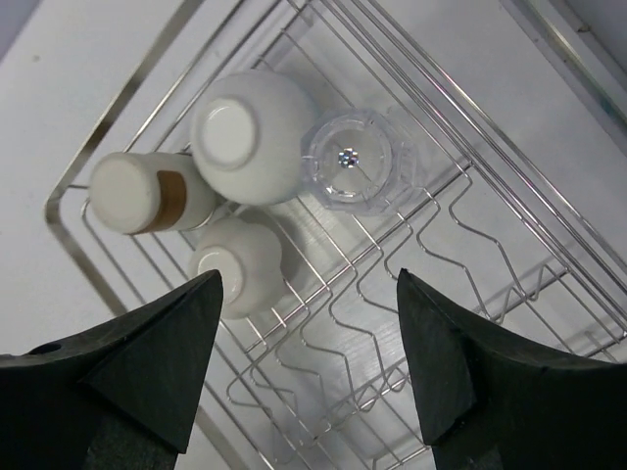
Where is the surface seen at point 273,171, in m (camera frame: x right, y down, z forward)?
(-0.036, -0.047, 0.293)

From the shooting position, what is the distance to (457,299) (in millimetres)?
340

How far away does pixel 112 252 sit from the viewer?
0.46 meters

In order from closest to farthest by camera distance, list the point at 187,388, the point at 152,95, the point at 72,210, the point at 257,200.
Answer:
the point at 187,388
the point at 257,200
the point at 152,95
the point at 72,210

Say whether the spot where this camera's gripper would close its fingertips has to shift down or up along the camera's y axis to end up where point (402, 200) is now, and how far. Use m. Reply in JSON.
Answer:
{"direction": "up", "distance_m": 0.042}

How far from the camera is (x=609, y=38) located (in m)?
0.28

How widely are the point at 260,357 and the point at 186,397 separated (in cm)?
30.9

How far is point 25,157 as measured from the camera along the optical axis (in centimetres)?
48.1

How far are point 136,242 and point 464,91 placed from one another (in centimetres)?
37.5

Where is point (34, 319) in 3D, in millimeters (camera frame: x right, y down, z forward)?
(-390, 118, 517)

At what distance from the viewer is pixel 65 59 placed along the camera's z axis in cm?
44.0

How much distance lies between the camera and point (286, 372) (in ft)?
1.33

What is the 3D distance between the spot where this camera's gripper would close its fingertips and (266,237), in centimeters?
20.6

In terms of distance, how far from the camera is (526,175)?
1.014 feet

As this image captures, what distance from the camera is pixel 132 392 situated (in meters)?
0.08

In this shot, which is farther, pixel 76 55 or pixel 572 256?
pixel 76 55

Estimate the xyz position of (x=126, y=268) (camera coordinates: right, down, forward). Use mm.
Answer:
(-231, 42, 454)

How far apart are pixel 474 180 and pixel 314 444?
1.015ft

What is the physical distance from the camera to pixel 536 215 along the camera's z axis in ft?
1.02

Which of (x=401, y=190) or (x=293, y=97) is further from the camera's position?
(x=293, y=97)

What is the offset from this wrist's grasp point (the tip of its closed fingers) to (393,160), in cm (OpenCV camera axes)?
(5.0, -6.3, 8.7)

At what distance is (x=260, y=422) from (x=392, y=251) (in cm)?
24.6

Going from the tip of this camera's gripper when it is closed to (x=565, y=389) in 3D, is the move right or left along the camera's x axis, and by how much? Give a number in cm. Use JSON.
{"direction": "right", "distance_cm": 3.5}

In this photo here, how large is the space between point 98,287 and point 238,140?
7.00 inches

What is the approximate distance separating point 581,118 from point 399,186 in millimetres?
166

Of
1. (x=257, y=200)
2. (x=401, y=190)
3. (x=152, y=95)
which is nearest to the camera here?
(x=401, y=190)

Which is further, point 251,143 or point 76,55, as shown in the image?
point 76,55
